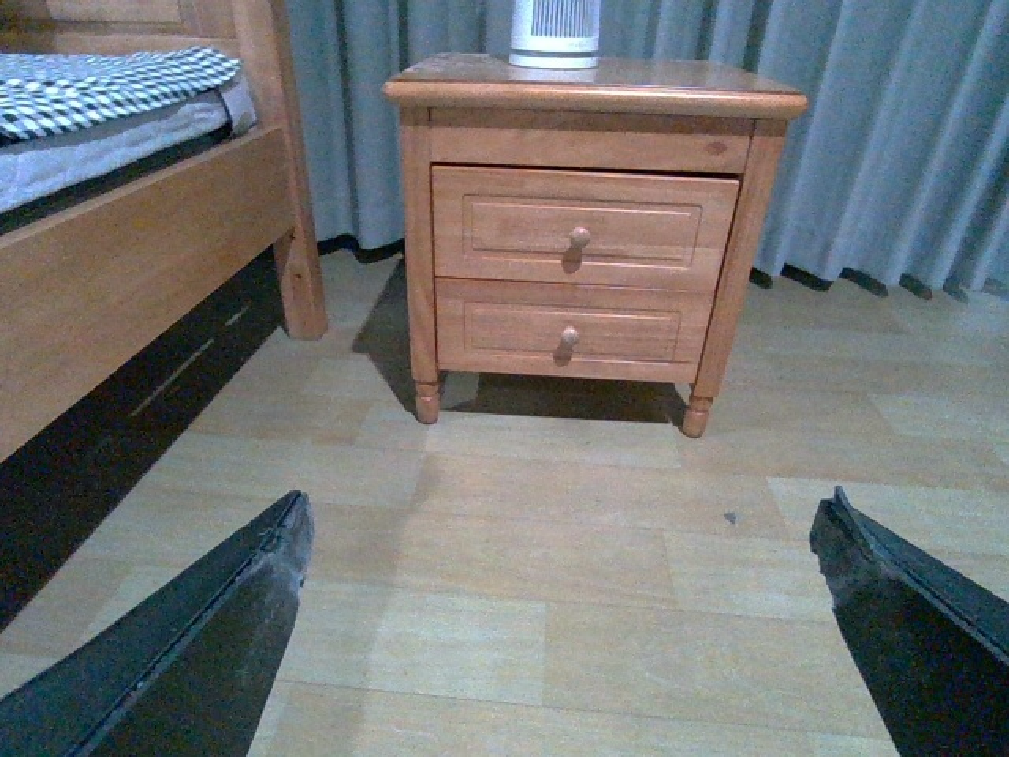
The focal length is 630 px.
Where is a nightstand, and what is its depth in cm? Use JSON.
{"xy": [587, 205], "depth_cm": 76.3}
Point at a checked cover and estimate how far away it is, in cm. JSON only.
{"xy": [51, 93], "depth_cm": 57.5}
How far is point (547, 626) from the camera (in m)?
0.66
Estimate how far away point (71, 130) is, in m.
0.57
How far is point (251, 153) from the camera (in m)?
0.84
